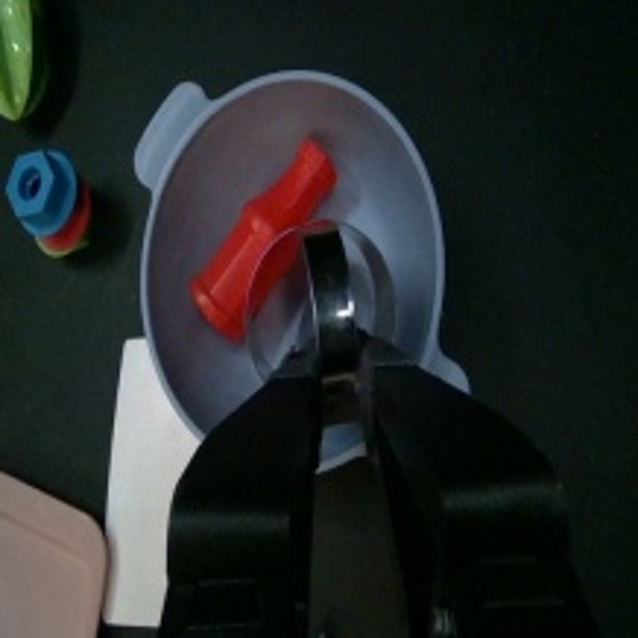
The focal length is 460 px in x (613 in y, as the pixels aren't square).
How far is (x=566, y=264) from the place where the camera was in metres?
0.22

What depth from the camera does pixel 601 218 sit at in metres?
0.21

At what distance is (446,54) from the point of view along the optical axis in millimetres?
236

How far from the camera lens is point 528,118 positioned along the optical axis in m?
0.23

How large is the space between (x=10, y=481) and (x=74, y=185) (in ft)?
0.38

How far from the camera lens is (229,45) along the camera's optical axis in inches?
9.94

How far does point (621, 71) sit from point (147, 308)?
9.28 inches

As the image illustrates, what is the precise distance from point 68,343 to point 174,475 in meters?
0.08

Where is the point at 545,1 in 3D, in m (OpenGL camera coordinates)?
(0.116, 0.122, -0.230)

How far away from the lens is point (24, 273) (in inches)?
10.03

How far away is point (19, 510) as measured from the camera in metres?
0.23

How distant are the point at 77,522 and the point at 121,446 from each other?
1.29 inches

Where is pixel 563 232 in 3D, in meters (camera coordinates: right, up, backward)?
(0.116, 0.031, -0.217)

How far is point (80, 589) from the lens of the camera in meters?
0.22

